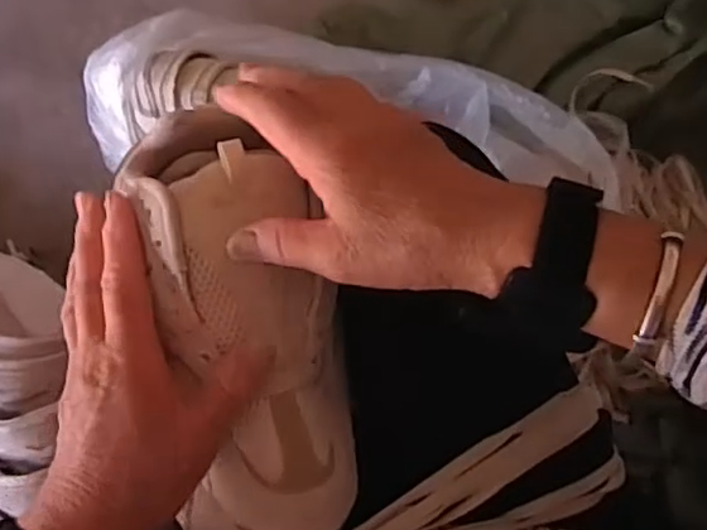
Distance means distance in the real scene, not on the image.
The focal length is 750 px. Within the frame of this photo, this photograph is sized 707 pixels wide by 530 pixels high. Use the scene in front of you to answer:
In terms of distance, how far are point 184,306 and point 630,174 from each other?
62.5 centimetres

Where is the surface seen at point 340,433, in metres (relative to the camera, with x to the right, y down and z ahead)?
(-0.007, 0.089, 0.392)

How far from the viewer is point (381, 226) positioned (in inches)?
12.31

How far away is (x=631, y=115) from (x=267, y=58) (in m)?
0.393

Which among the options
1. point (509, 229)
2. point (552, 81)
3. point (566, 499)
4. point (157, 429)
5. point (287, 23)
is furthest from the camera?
point (287, 23)

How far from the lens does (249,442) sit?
36.4 cm

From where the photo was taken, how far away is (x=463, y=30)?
851 millimetres

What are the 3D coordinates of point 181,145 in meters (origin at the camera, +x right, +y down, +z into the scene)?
(-0.090, -0.062, 0.397)

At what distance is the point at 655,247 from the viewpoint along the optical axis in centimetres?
29.6

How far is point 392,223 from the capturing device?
311 mm

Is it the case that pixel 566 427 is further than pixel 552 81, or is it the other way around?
pixel 552 81

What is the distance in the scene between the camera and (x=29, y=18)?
917 millimetres

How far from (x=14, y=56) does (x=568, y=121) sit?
0.648 m

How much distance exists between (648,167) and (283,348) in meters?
0.647

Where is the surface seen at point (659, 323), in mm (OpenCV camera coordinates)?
(120, 23, 290)

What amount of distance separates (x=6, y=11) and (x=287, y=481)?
0.786m

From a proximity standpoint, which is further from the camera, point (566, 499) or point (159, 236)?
point (566, 499)

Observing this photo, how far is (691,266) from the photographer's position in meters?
0.288

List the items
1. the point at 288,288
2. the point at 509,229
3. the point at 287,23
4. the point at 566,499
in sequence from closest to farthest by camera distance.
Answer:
the point at 509,229 → the point at 288,288 → the point at 566,499 → the point at 287,23

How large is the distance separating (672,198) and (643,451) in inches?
11.74

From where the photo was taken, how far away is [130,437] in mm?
326

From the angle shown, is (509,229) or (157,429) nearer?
(509,229)

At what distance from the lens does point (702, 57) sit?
805mm
